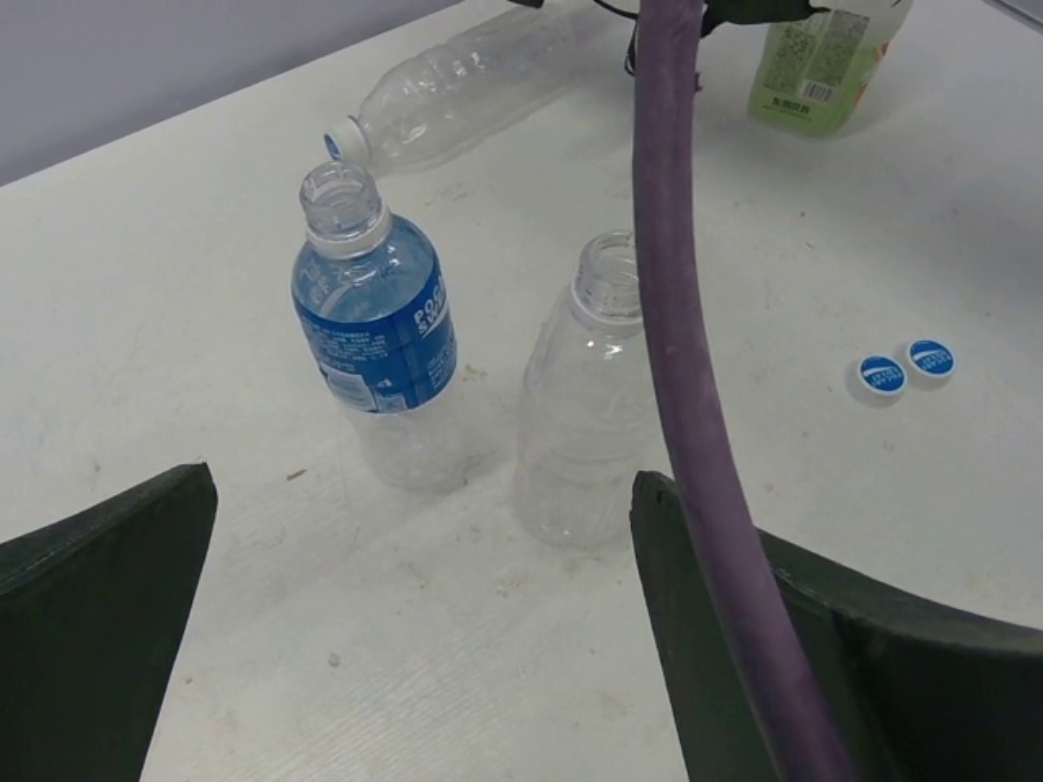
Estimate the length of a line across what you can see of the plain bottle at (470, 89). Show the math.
Actual size ≈ 7.4 cm
Edge pixels: (447, 43), (491, 132)
Size in pixels = √((491 − 447)² + (132 − 43)²) = 99 px
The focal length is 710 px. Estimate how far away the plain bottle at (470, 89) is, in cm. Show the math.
Distance from the camera = focal length × actual size / size in pixels = 710 × 7.4 / 99 = 53.1 cm
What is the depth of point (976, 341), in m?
0.440
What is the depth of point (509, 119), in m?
0.564
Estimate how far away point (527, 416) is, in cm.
29.0
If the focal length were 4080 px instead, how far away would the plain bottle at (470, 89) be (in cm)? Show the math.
Distance from the camera = focal length × actual size / size in pixels = 4080 × 7.4 / 99 = 305.0 cm
